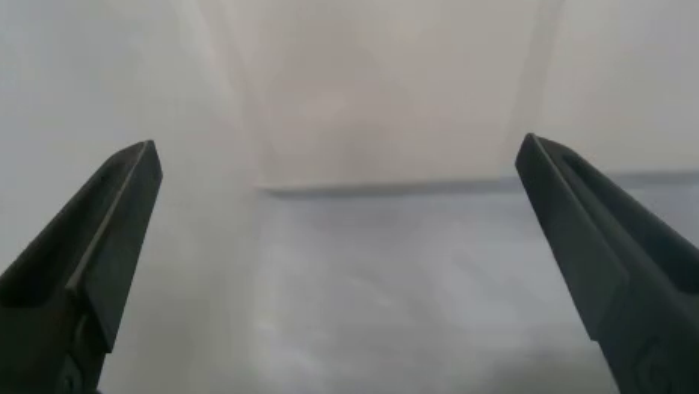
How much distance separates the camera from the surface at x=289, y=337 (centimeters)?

83 centimetres

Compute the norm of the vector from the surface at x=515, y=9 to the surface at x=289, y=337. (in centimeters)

60 centimetres

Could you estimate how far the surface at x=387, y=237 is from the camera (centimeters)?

91 centimetres

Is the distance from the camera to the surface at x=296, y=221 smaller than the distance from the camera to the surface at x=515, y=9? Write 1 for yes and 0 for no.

0

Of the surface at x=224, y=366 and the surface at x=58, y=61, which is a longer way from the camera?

the surface at x=224, y=366

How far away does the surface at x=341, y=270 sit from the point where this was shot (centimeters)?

88 centimetres

